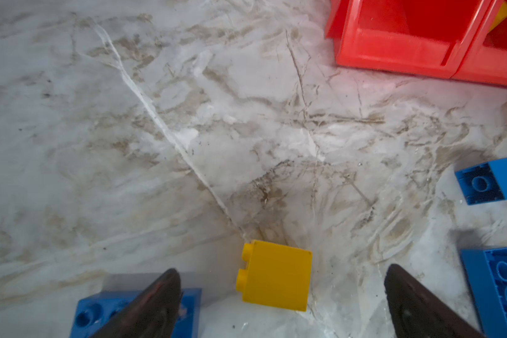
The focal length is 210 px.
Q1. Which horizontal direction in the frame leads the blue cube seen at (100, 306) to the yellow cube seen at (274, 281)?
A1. right

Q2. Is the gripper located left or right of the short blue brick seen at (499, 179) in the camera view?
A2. left

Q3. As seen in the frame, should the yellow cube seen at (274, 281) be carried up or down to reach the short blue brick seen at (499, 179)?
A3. up

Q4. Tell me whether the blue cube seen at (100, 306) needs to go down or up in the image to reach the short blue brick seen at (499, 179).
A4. up

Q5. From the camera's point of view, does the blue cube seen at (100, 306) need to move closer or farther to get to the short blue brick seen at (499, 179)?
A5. farther

